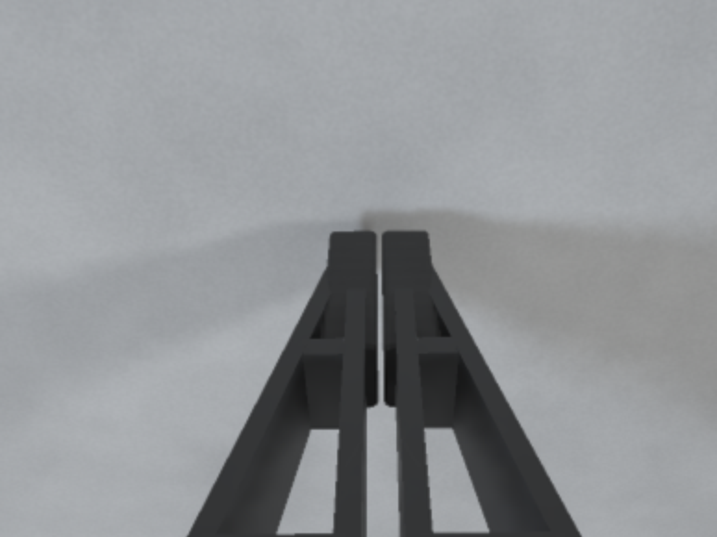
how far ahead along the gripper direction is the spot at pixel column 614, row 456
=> 0.009 m
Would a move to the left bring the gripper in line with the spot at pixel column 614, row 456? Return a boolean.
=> false
